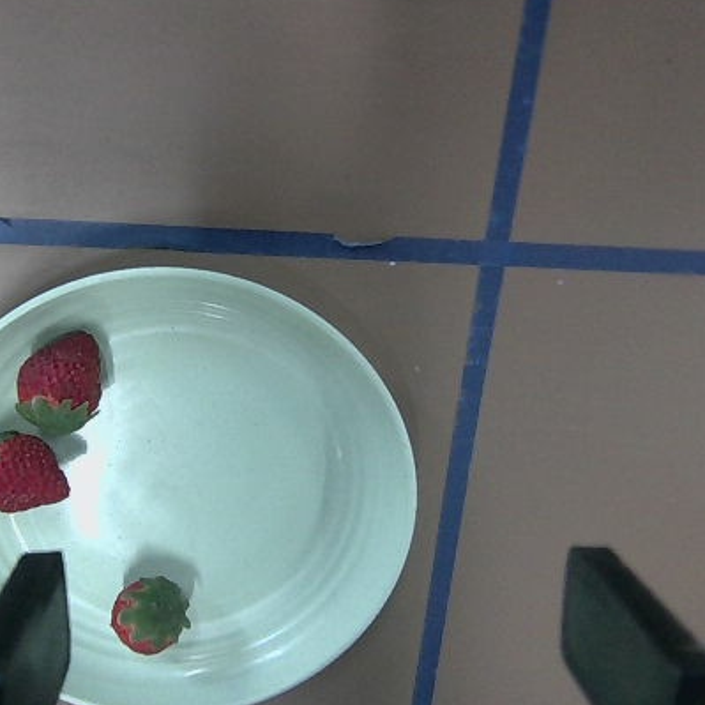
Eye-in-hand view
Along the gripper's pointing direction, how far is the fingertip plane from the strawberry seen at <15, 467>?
Approx. 14.5 centimetres.
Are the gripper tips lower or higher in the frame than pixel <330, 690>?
In the frame, the gripper tips appear higher than pixel <330, 690>.
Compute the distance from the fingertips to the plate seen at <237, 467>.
I'd put it at 18.2 centimetres.
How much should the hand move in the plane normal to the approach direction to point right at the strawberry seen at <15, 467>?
It's 10.4 centimetres to the left and 3.0 centimetres down.
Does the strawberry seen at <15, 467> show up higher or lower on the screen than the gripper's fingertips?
The strawberry seen at <15, 467> is higher in the image.
